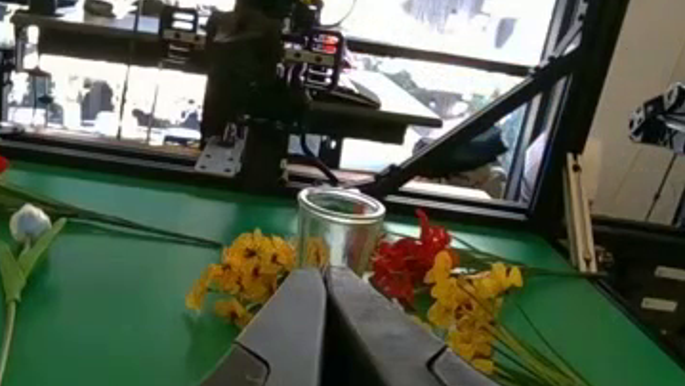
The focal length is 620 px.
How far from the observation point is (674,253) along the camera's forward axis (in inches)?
33.02

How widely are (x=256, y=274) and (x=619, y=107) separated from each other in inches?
134.11

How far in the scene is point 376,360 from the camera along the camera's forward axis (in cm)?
7.3

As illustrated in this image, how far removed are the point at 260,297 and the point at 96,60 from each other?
0.80 meters

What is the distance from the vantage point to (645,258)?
844 mm

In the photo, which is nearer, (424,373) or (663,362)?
(424,373)

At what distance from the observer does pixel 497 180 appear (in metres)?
0.96

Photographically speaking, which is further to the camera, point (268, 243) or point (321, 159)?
point (321, 159)

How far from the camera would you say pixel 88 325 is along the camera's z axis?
440 mm

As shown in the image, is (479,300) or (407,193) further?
(407,193)

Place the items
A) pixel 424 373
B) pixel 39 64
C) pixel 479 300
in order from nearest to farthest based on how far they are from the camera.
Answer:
1. pixel 424 373
2. pixel 479 300
3. pixel 39 64

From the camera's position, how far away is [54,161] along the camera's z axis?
0.76 meters

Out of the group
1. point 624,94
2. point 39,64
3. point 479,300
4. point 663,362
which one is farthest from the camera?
point 624,94

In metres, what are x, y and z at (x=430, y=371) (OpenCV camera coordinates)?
(0.009, 0.019, 0.069)

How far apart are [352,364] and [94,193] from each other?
66.9cm

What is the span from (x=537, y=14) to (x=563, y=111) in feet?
10.04

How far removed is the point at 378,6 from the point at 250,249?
3.24 meters

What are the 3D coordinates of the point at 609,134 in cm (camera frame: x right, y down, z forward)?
(142.7, -31.5, 352.3)

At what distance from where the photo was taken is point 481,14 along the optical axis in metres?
3.60

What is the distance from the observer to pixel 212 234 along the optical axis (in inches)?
25.25

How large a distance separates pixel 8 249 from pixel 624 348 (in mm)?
553

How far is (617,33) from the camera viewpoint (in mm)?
790

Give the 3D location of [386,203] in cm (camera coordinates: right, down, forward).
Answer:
(5.5, 1.4, 82.9)
